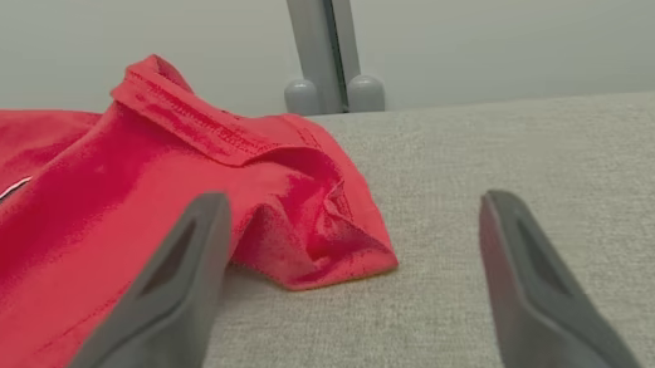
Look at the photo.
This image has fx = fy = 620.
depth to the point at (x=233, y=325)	21.7 cm.
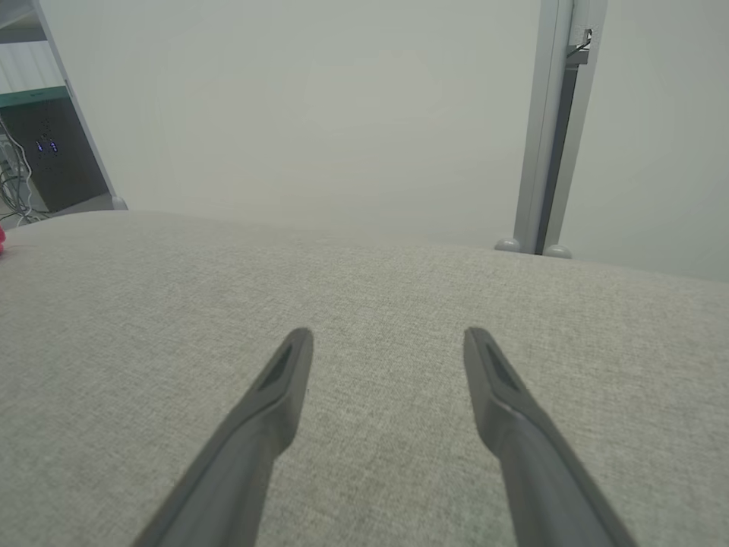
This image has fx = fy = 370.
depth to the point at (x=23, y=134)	166.1 cm.
